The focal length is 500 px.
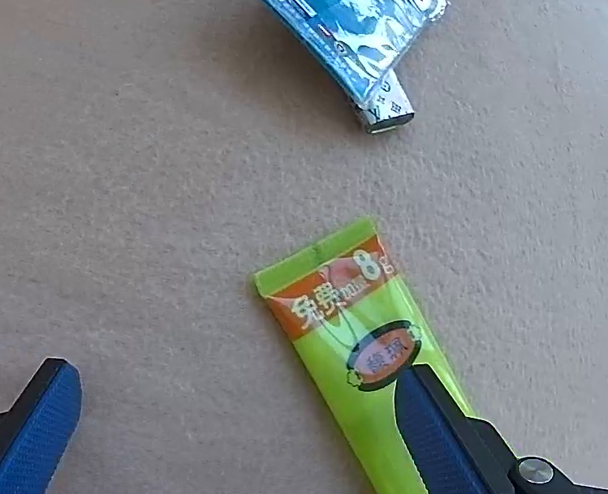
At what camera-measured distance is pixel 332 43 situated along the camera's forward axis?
15.6 centimetres

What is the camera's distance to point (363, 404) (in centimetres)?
14.7

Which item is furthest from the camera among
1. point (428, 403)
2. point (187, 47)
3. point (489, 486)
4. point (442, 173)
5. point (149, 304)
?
point (442, 173)

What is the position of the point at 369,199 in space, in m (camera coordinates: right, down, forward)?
(0.023, -0.016, 0.176)

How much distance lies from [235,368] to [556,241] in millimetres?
162

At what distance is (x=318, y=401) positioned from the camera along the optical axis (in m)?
0.152

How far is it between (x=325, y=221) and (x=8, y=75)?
114 mm

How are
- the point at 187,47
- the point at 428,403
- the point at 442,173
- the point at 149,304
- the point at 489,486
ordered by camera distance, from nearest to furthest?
the point at 489,486 → the point at 428,403 → the point at 149,304 → the point at 187,47 → the point at 442,173

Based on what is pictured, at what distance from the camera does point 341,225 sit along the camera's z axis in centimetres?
16.8

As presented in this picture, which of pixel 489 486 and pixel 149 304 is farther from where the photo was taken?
pixel 149 304

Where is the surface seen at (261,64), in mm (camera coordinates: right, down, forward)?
(-14, -65, 170)

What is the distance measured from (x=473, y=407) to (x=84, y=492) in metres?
0.138

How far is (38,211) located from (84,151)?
0.023 meters

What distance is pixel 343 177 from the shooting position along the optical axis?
0.568ft

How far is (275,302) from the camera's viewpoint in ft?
0.491

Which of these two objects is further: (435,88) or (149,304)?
(435,88)

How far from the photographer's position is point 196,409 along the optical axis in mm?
136

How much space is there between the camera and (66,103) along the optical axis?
13.8cm

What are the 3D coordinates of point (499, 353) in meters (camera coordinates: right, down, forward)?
(0.079, 0.042, 0.188)

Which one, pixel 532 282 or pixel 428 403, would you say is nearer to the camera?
pixel 428 403

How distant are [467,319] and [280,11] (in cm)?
12.8

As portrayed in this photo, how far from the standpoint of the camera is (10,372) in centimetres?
11.7

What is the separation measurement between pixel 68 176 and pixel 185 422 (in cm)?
8.0
